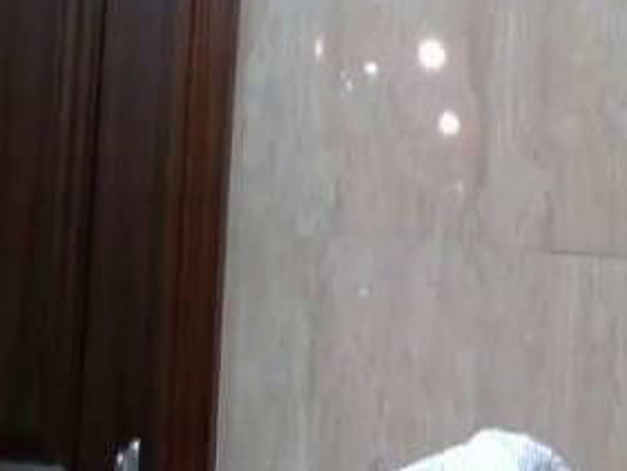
**Guess how far the surface at 507,90 is from the lens. (Unit: inches) A rough figure will do. Use a full sentence.**
In this image, the depth of the surface at 507,90 is roughly 26 in.

**Depth estimate for the surface at 224,135, please. (Unit: inches) A rough figure will do. Use a full sentence.**
In camera coordinates, the surface at 224,135 has a depth of 28 in.

**The surface at 277,460 — depth, in inches? A rough figure will do. Use a full sentence.**
Relative to the camera, the surface at 277,460 sits at a depth of 27 in.

**If I'm looking through this camera, how far away is the surface at 259,469, in inches? A rough figure will do. Use a full sentence.**
In camera coordinates, the surface at 259,469 has a depth of 28 in.

